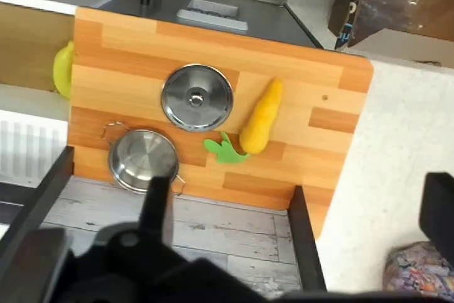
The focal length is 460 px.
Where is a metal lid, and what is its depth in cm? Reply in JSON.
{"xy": [197, 90], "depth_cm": 62.0}
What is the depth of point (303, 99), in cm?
62.4
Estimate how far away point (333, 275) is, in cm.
148.5
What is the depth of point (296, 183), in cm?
67.2
